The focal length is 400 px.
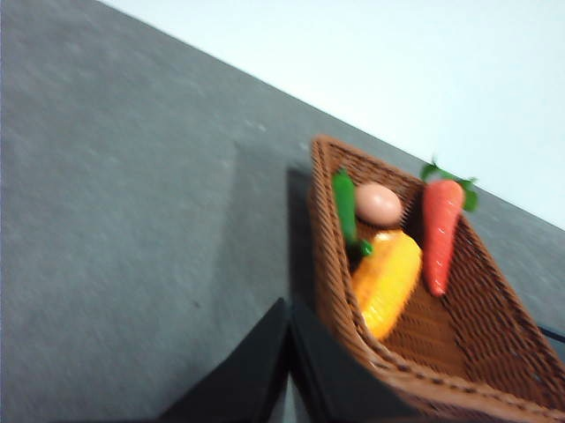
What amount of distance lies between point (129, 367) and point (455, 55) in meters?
0.73

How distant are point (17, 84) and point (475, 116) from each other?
0.74 m

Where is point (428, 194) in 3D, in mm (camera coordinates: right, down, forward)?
(164, -21, 475)

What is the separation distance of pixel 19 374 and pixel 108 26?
1.820ft

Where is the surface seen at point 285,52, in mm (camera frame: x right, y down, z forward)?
(-7, -285, 717)

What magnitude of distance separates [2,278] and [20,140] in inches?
5.62

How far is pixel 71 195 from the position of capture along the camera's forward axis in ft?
0.98

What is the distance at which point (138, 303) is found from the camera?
0.25 m

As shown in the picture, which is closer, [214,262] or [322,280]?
[322,280]

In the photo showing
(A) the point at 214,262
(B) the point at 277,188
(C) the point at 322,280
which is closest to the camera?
(C) the point at 322,280

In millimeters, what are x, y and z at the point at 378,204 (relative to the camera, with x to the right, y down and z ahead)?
(97, -9, 438)

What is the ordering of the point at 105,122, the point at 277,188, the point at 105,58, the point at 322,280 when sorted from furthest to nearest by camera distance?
the point at 105,58
the point at 277,188
the point at 105,122
the point at 322,280

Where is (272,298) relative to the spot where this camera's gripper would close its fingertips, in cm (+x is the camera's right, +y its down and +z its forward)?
(-1.4, 3.8, 18.8)

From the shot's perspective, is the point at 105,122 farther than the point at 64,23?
No

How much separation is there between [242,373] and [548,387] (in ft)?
0.99

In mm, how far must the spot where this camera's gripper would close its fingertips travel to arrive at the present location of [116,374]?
140

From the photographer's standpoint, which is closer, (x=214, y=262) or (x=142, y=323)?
(x=142, y=323)

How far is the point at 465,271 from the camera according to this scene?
0.41m

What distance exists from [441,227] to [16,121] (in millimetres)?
415

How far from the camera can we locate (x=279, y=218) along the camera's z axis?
405mm

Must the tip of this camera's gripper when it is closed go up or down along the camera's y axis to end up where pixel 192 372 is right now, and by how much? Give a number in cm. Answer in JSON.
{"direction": "down", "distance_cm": 6.4}

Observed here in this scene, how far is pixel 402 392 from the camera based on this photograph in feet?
0.79

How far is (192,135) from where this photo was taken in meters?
0.46

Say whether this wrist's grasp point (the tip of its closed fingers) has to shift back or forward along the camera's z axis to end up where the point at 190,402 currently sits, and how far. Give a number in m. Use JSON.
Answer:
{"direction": "back", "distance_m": 0.052}

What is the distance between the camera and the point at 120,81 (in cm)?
47.6

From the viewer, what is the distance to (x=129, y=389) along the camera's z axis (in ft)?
0.69

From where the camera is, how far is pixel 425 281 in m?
0.41
